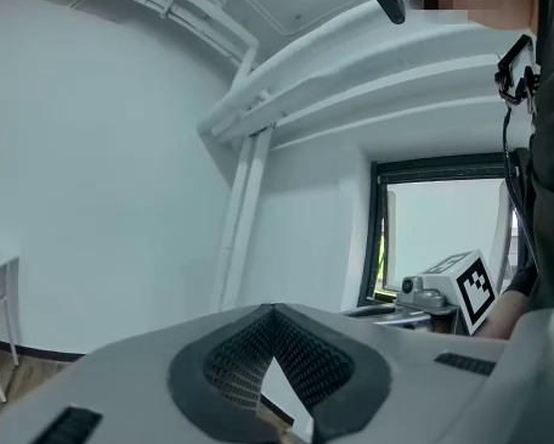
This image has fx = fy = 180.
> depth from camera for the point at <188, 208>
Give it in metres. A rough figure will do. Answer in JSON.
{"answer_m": 1.47}
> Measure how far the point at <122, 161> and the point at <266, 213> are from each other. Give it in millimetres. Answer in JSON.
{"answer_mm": 1181}
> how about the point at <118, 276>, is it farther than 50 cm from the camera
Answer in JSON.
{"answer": true}
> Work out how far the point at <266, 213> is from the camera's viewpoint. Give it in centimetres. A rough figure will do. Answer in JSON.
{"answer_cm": 140}
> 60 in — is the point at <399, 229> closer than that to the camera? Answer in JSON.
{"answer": true}
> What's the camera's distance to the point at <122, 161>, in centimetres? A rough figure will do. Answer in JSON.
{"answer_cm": 107}
